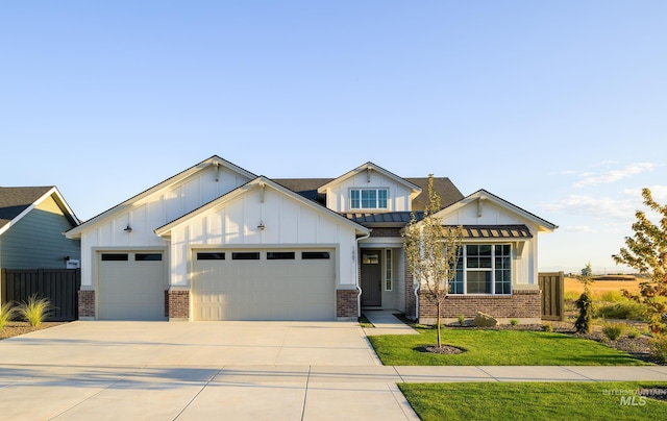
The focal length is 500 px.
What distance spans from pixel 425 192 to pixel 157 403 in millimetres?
16413

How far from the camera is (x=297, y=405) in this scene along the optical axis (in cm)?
732

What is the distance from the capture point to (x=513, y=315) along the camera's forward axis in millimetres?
16844

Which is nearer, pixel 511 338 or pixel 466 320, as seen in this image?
pixel 511 338

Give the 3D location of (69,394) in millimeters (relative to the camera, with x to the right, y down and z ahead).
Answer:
(-4219, 2937, 7953)

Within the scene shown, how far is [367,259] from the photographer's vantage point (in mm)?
20422

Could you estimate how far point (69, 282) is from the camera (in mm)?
18016

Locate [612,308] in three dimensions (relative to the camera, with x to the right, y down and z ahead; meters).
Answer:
(11.00, 3.89, 19.66)

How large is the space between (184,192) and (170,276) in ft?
11.2

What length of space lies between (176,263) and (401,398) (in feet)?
37.4

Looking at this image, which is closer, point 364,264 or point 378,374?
point 378,374

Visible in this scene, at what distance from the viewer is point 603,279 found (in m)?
59.0

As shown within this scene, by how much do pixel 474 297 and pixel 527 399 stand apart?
929 centimetres

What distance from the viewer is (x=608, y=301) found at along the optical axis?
24578 millimetres

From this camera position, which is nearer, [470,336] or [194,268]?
[470,336]

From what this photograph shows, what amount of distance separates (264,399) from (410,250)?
5900 millimetres

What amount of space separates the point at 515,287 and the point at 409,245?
6.02 meters

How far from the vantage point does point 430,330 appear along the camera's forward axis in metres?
14.8

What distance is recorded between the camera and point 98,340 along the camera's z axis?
13.2 meters

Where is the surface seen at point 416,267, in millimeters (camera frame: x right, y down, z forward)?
(2059, 1411, 12375)

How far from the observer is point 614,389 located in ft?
27.4

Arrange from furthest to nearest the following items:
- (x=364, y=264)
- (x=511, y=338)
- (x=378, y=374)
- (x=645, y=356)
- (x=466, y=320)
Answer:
(x=364, y=264) → (x=466, y=320) → (x=511, y=338) → (x=645, y=356) → (x=378, y=374)

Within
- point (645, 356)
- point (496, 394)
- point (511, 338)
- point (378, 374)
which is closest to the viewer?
point (496, 394)
